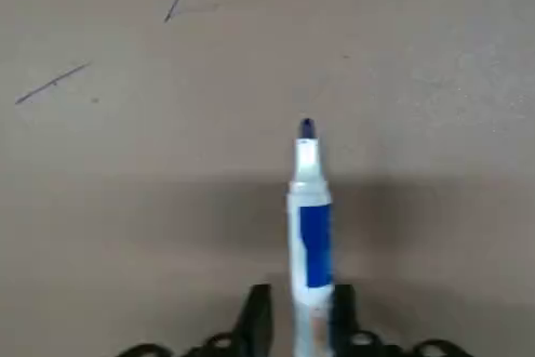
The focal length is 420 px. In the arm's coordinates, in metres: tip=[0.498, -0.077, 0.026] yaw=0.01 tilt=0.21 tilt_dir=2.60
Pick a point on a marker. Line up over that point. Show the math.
Marker: at (309, 221)
Where the gripper would land: (304, 303)
Offset right in the image: about 0.002 m
Offset up in the image: about 0.030 m
Image right, in the arm's axes = (cos(yaw), sin(yaw)) = (cos(0.01), sin(0.01)) = (1.000, 0.010)
Image up, in the arm's axes = (-sin(yaw), cos(yaw)) = (-0.010, 1.000)
Move = offset right * image right + offset up * image up = 0.002 * (1.000, 0.010) + 0.030 * (-0.010, 1.000) = (0.002, 0.030) m
Target = tip + move = (0.498, -0.077) + (0.002, 0.030) = (0.500, -0.047) m
Length of the move = sqrt(0.002^2 + 0.030^2) = 0.030 m
Already lined up (within 0.02 m)? 0.030 >= 0.02, so no
